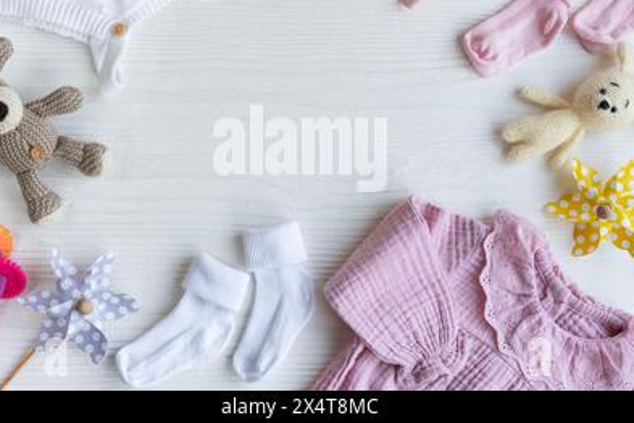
Q: Estimate the physical length of the white baby sock at pixel (x=275, y=299) from the picture. Answer in metres.
A: Approximately 0.11m.
Q: Do you know how wide the ruffled sleeve of dress at pixel (x=397, y=293) is in metres?
A: Just about 0.08m.
